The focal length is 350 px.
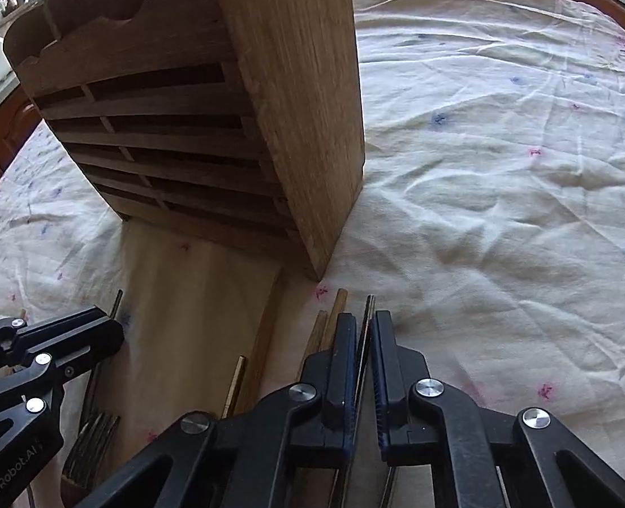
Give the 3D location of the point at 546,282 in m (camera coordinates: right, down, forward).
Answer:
(0.093, 0.013, 0.117)

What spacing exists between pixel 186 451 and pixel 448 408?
5.8 centimetres

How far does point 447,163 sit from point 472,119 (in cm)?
4.3

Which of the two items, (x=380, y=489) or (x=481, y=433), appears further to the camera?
(x=380, y=489)

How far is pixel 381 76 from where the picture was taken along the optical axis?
21.7cm

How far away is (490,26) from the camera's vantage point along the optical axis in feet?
0.786

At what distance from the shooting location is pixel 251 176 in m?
0.101

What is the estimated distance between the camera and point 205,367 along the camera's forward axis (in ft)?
0.432

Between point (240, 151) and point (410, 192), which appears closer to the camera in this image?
point (240, 151)

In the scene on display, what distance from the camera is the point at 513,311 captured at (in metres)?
0.115

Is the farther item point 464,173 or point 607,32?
point 607,32

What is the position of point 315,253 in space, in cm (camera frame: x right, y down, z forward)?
(0.1, 0.0, 13.2)

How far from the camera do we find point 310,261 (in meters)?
0.131

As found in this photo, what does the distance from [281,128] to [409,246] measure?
3.09 inches

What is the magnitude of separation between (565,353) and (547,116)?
14.9cm

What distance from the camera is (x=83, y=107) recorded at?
105 millimetres

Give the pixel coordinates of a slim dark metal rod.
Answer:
[368, 314]

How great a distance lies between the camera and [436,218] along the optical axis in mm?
146
